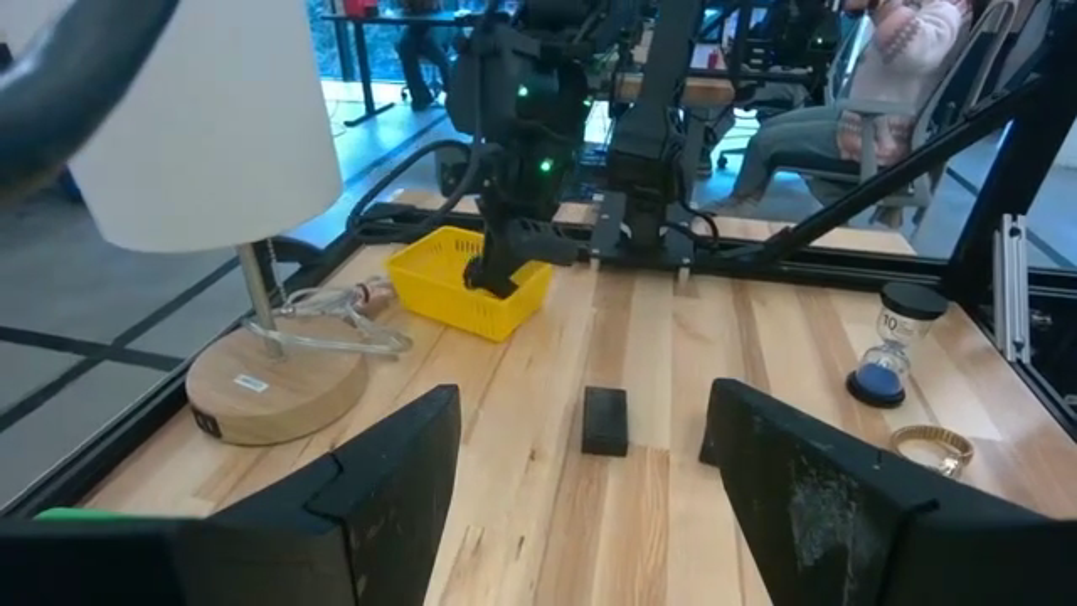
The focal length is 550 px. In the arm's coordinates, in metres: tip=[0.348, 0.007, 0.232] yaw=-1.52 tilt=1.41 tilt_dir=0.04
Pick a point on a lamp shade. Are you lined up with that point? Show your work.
Lamp shade: pixel (199, 101)
Spot straight below the gripper: below the image
Offset right in the image: about -0.201 m
Offset up in the image: about 0.233 m
Image right, in the arm's axes = (cos(yaw), sin(yaw)) = (cos(-1.52), sin(-1.52)) = (0.051, -0.999)
Image up, in the arm's axes = (-sin(yaw), cos(yaw)) = (0.999, 0.051)
Move = offset right * image right + offset up * image up = -0.201 * (0.051, -0.999) + 0.233 * (0.999, 0.051) = (0.223, 0.213) m
Goal = tip + move = (0.348, 0.007) + (0.223, 0.213) = (0.571, 0.220) m
Length of the move = sqrt(0.223^2 + 0.213^2) = 0.308 m
Lined up (within 0.02 m)? 0.308 >= 0.02, so no
